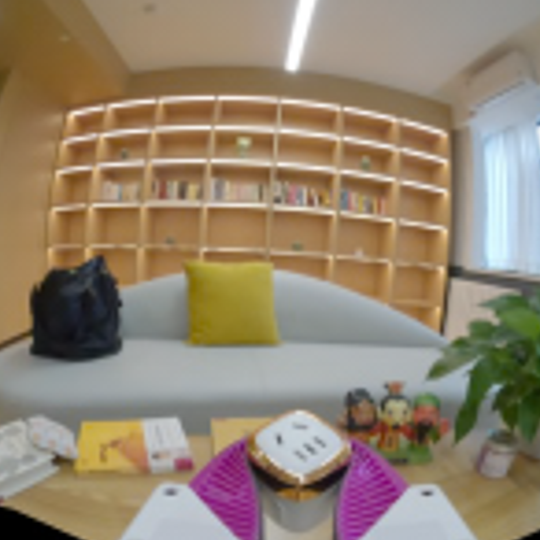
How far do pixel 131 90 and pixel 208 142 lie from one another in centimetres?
97.4

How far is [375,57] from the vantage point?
2.191 m

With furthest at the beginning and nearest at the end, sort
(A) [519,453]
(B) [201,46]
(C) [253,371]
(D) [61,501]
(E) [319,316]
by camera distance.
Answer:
(B) [201,46], (E) [319,316], (C) [253,371], (A) [519,453], (D) [61,501]

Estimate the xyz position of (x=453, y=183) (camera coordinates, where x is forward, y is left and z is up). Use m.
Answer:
(2.944, -1.891, 0.980)

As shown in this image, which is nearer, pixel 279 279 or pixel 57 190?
pixel 279 279

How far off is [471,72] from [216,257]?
2.870 meters

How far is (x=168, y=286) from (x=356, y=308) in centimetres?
89.7

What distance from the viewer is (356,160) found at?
292.4 centimetres

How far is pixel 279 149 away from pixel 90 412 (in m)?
2.657

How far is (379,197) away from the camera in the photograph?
299.2 cm

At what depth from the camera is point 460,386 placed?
33.45 inches

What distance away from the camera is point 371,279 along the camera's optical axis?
298.0 cm

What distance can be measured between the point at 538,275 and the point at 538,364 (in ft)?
8.058

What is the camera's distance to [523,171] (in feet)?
7.094

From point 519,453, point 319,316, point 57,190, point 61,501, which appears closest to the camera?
point 61,501

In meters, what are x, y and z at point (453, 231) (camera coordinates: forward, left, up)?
(2.960, -1.871, 0.453)

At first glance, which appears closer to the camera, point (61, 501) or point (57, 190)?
point (61, 501)

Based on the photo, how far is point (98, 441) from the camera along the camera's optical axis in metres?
0.438

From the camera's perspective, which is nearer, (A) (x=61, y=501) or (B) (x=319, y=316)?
(A) (x=61, y=501)

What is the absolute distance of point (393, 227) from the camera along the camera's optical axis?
2833 mm

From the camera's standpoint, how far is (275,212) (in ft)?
9.473

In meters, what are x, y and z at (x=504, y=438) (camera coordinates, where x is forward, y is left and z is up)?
(0.383, -0.397, -0.276)

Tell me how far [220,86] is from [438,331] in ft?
10.135
